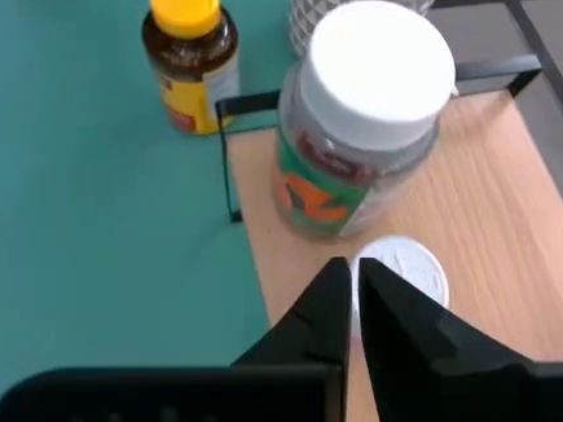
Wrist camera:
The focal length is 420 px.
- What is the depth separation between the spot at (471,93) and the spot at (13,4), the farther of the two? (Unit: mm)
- 170 millimetres
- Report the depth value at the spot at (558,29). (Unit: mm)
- 1514 millimetres
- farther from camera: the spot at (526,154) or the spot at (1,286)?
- the spot at (1,286)
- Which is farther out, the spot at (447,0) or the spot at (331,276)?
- the spot at (447,0)
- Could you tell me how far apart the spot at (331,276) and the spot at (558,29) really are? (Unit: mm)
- 1911 millimetres
